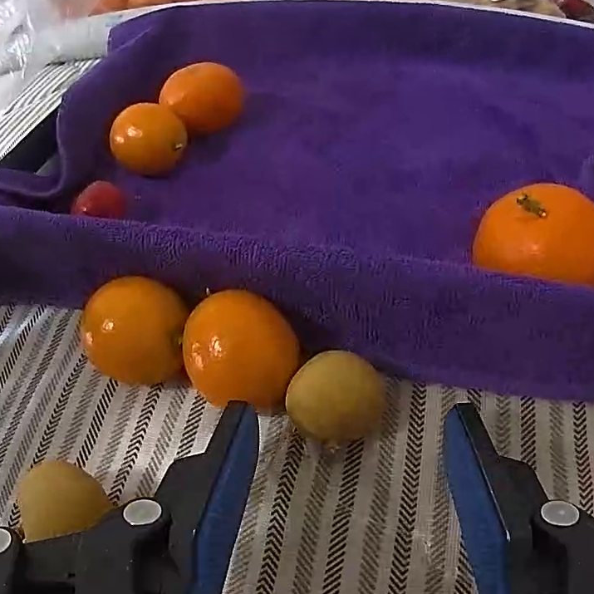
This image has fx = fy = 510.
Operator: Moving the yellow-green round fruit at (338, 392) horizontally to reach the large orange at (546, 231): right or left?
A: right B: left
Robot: A
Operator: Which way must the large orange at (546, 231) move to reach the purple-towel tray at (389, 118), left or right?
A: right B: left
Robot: B
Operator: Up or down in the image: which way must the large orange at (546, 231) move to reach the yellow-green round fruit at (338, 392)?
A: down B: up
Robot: A
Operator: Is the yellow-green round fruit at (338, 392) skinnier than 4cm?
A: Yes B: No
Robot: A
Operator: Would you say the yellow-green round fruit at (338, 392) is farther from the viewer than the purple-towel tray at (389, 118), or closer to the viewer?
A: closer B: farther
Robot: A
